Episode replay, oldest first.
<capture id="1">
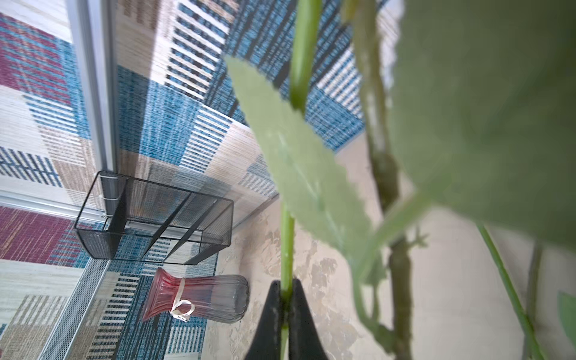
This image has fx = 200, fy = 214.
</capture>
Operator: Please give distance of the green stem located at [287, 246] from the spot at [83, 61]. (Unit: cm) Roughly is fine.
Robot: 33 cm
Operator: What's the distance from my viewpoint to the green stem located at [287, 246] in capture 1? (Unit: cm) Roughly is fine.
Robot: 8 cm
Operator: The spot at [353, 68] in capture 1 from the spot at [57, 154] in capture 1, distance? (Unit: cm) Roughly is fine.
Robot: 64 cm
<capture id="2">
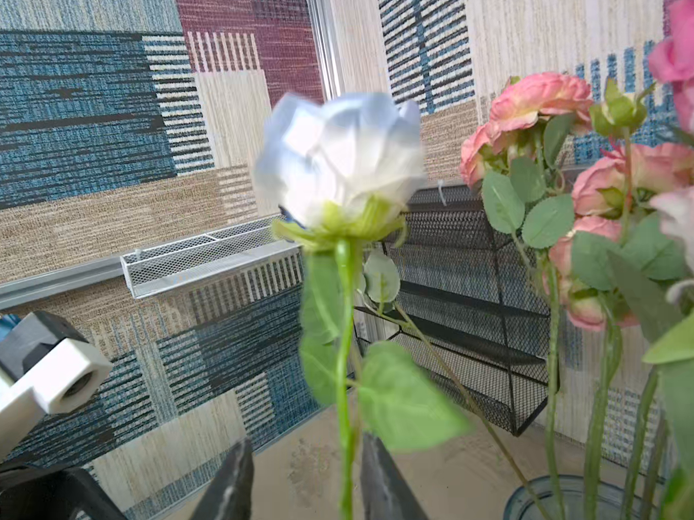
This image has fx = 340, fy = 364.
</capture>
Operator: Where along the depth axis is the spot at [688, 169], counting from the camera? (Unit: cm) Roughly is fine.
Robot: 24 cm
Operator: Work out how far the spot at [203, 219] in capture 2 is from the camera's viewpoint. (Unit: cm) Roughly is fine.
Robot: 61 cm
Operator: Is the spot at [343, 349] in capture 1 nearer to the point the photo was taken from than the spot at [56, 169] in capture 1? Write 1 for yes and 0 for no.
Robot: 1
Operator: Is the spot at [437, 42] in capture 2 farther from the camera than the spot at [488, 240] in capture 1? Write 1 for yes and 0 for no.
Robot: 1
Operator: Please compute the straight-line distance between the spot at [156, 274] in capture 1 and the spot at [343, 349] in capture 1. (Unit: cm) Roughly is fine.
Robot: 40 cm
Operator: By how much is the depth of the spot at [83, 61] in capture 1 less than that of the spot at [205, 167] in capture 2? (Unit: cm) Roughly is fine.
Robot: 36 cm
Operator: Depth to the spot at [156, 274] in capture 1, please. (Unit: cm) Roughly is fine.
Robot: 44 cm
